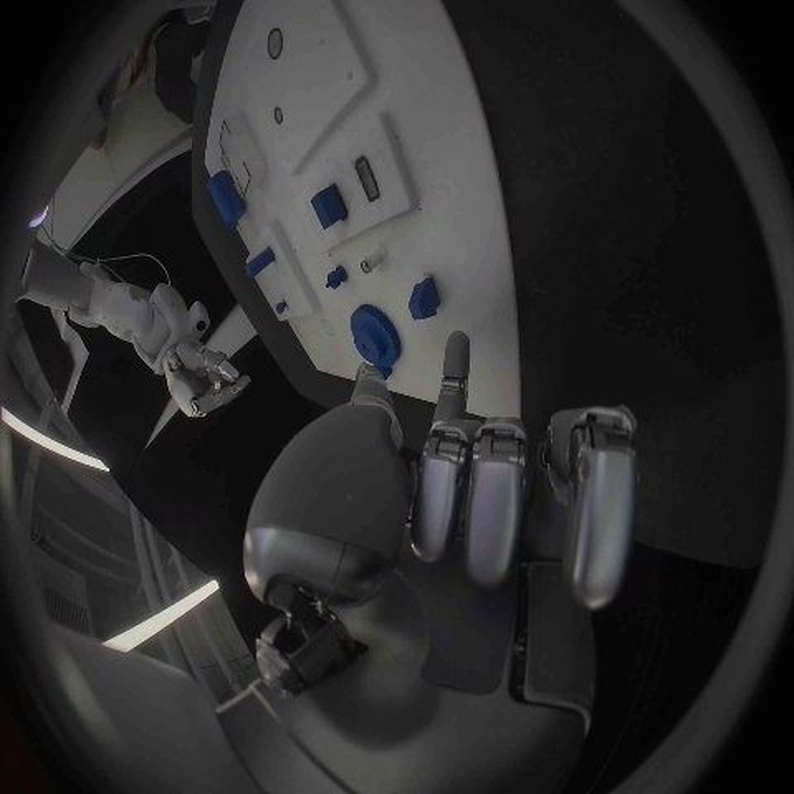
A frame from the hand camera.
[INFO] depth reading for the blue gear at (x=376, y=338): 0.222 m
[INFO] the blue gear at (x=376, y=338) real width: 0.061 m
